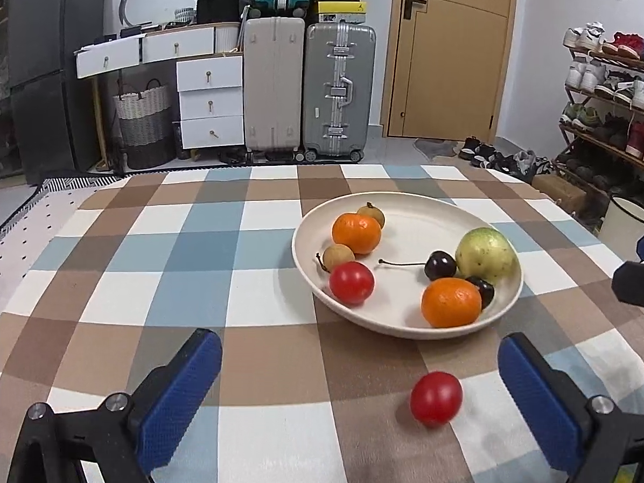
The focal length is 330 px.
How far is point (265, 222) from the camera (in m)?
0.332
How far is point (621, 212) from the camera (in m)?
0.894
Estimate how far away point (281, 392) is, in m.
0.176
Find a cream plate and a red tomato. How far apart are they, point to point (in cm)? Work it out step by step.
Cream plate: pixel (422, 216), depth ≈ 34.7 cm
Red tomato: pixel (350, 281), depth ≈ 23.0 cm
Offset in the image plane ≈ 9.0 cm
Depth offset = 34.7 - 23.0 = 11.7 cm
Distance = sqrt(offset in the image plane^2 + depth offset^2) = sqrt(9.0^2 + 11.7^2) = 14.8 cm
